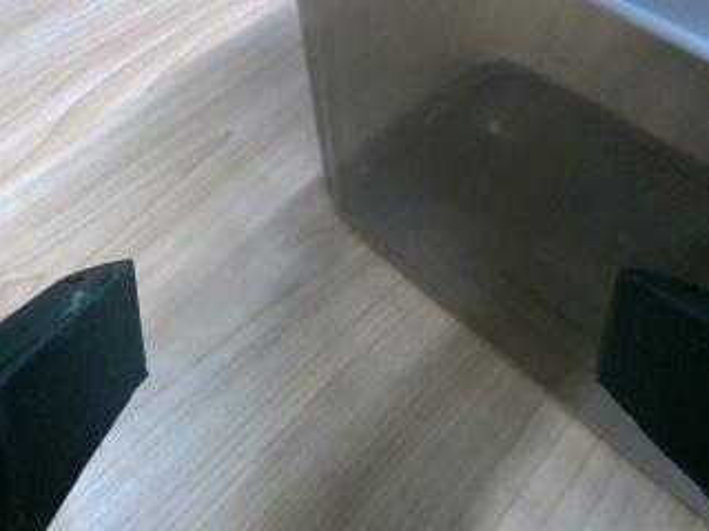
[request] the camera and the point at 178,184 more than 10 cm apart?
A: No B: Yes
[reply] B
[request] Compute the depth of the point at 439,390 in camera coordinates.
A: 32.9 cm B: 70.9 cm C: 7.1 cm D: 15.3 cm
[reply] D
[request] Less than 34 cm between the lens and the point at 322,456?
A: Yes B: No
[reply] A
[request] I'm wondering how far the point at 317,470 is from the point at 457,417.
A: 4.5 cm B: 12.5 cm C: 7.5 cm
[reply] A
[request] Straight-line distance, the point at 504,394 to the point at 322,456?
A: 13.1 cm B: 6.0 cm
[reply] B
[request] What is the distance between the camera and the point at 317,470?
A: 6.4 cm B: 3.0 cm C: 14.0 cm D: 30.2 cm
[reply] C
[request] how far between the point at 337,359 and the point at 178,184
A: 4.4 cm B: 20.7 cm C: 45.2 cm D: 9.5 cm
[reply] D
